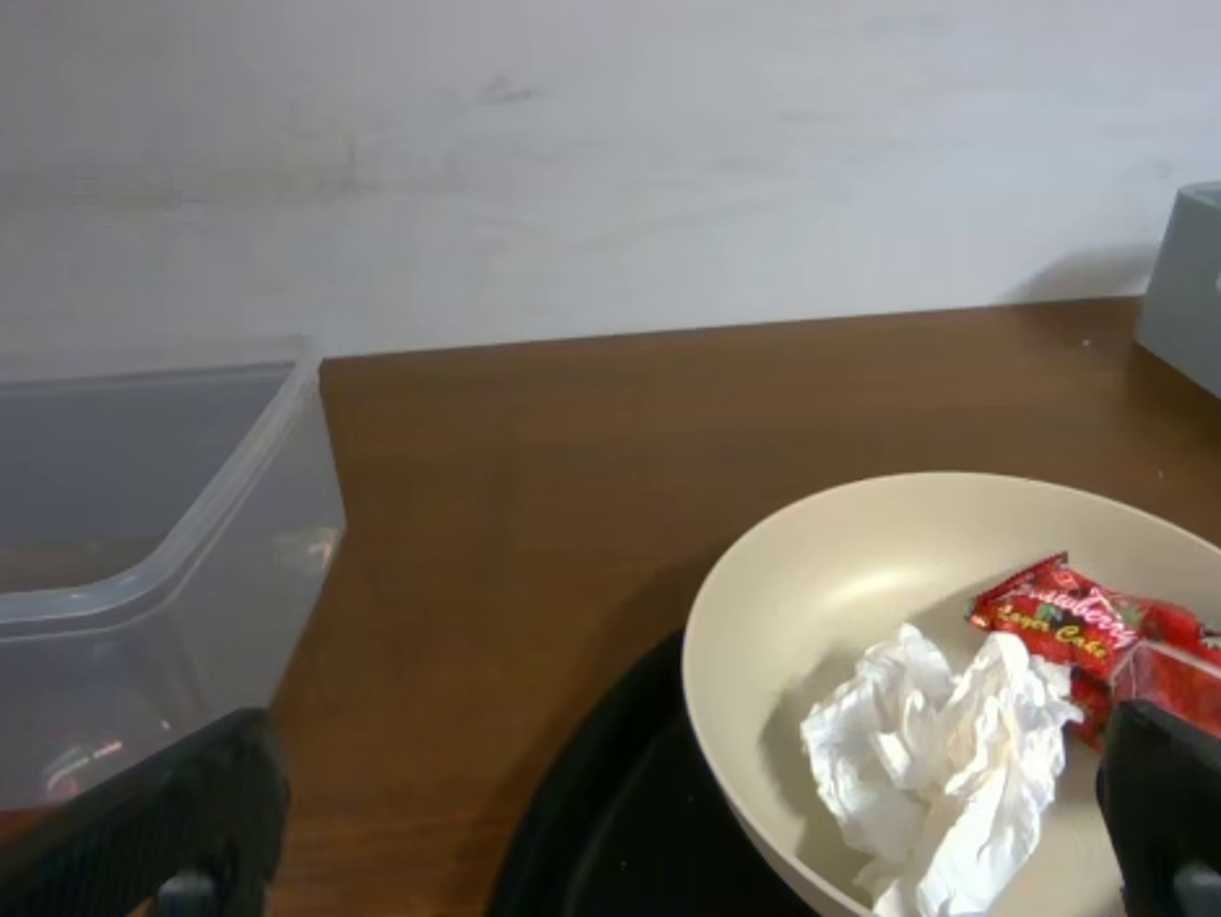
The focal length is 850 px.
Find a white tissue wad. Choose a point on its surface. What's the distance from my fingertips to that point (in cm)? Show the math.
Where the fingertips would meet: pixel (690, 750), depth: about 9.5 cm
White tissue wad: pixel (936, 744), depth: about 24.1 cm
Forward = object depth - fingertip depth = 24.1 - 9.5 = 14.6 cm
Right of the fingertips: about 6.9 cm
Down from the fingertips: about 5.0 cm
Total distance = sqrt(forward^2 + right^2 + down^2) = sqrt(14.6^2 + 6.9^2 + 5.0^2) = 16.9 cm
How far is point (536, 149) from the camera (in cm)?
54.7
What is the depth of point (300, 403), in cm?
34.0
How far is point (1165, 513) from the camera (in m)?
0.408
